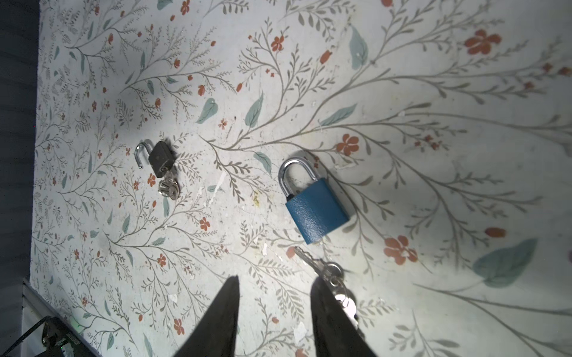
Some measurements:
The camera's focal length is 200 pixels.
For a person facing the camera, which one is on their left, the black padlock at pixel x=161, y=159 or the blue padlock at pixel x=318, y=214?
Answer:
The blue padlock
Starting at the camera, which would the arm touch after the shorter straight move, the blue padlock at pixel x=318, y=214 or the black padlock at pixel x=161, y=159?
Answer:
The blue padlock
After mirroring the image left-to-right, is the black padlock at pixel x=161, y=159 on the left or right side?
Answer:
Right
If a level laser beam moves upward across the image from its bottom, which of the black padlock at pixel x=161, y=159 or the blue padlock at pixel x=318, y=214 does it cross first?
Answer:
The blue padlock
